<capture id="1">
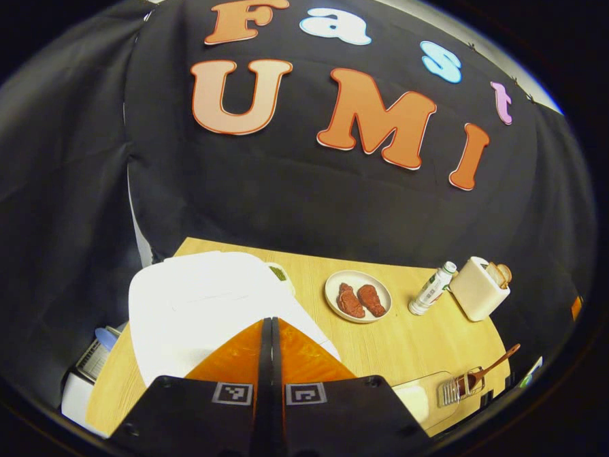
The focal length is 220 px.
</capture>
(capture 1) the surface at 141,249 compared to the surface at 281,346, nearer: the surface at 281,346
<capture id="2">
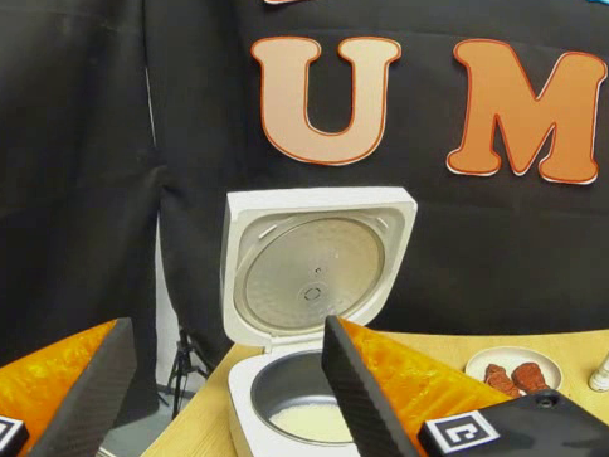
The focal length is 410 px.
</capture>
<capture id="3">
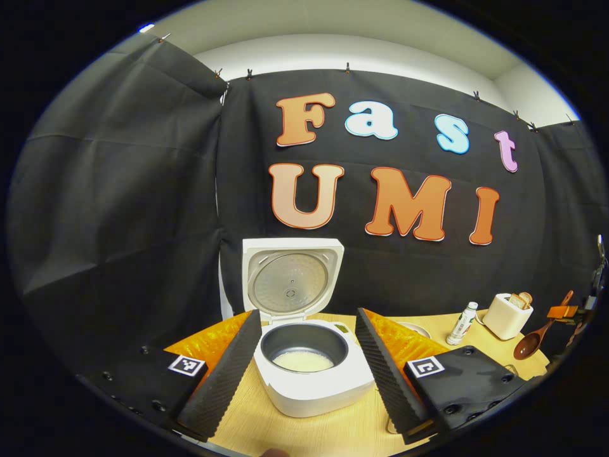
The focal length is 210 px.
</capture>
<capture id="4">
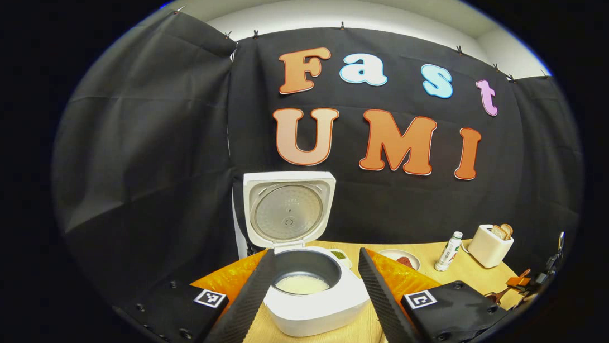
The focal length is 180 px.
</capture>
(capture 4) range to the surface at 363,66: 28 in
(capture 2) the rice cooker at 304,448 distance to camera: 14 in
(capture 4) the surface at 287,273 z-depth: 19 in
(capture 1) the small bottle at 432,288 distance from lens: 19 in
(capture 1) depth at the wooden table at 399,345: 17 in
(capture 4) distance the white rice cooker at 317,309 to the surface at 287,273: 10 in
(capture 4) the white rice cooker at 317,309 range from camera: 10 in
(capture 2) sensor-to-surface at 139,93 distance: 34 in
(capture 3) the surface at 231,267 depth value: 39 in
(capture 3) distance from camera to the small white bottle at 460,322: 18 in
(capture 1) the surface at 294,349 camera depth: 4 in
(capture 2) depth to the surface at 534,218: 31 in
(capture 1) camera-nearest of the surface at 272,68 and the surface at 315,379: the surface at 315,379
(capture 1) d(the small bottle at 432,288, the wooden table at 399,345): 7 in
